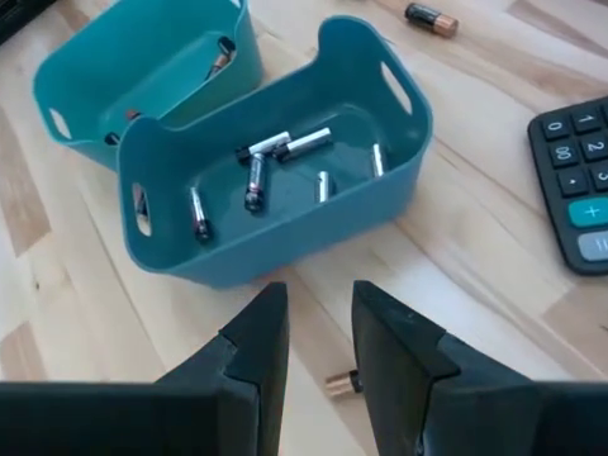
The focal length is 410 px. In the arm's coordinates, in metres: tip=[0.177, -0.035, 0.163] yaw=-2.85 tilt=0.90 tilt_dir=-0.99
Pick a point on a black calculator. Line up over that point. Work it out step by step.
Black calculator: pixel (603, 141)
Going straight down, the gripper lands at: (388, 386)
Gap right in the image ≈ 0.149 m
Gap up in the image ≈ 0.134 m
Image right, in the arm's axes = (cos(yaw), sin(yaw)) = (cos(-2.85), sin(-2.85)) = (-0.958, -0.287)
Image up, in the arm's axes = (-sin(yaw), cos(yaw)) = (0.287, -0.958)
Move = gap right × image right + gap up × image up = 0.149 × (-0.958, -0.287) + 0.134 × (0.287, -0.958) = (-0.104, -0.171) m
Goal = tip + move = (0.177, -0.035) + (-0.104, -0.171) = (0.073, -0.206) m
Distance to move = √((-0.104)² + (-0.171)²) = 0.200 m
Lined up before moving (within 0.02 m)? 0.200 ≥ 0.02, so no
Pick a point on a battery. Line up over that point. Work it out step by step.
Battery: pixel (304, 145)
Going straight down, the gripper lands at: (388, 386)
Gap right in the image ≈ -0.043 m
Gap up in the image ≈ 0.185 m
Image right, in the arm's axes = (cos(yaw), sin(yaw)) = (cos(-2.85), sin(-2.85)) = (-0.958, -0.287)
Image up, in the arm's axes = (-sin(yaw), cos(yaw)) = (0.287, -0.958)
Move = gap right × image right + gap up × image up = -0.043 × (-0.958, -0.287) + 0.185 × (0.287, -0.958) = (0.094, -0.165) m
Goal = tip + move = (0.177, -0.035) + (0.094, -0.165) = (0.271, -0.200) m
Distance to move = √(0.094² + (-0.165)²) = 0.190 m
Lined up before moving (within 0.02 m)? 0.190 ≥ 0.02, so no
